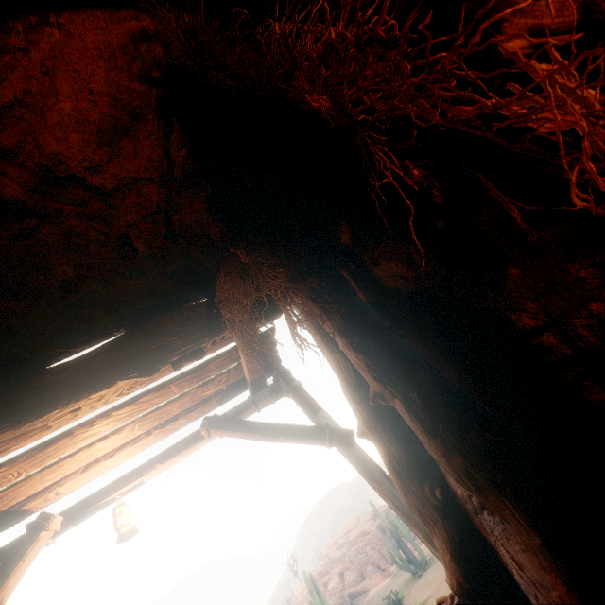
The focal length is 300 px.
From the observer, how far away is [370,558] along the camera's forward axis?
978 inches

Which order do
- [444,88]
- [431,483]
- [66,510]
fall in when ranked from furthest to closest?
[66,510], [431,483], [444,88]

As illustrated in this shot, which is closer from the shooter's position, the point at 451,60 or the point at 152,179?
the point at 451,60

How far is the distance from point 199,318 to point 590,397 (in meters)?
2.70

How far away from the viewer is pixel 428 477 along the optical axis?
2686 mm

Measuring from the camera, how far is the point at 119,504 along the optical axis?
3826mm

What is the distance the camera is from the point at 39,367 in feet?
8.00

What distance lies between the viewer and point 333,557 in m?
27.7

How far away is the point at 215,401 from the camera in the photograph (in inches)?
178

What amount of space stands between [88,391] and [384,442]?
2573 mm

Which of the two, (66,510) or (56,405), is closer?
(56,405)

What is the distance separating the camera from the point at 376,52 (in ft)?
2.49

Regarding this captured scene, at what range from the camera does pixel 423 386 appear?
195cm

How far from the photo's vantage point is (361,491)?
7938cm

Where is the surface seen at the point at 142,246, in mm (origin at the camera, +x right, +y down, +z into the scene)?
(-1199, -421, 2264)

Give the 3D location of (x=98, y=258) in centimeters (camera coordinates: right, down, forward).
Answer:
(-144, -31, 214)

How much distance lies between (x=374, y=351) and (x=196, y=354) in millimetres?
1802

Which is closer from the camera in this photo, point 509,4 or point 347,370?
point 509,4

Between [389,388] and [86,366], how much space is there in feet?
7.61

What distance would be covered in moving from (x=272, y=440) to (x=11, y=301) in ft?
11.0

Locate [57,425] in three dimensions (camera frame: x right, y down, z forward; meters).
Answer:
(-2.54, 1.28, 3.13)

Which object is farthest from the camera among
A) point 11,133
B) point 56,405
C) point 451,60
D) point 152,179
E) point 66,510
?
point 66,510

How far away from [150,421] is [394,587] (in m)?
22.1
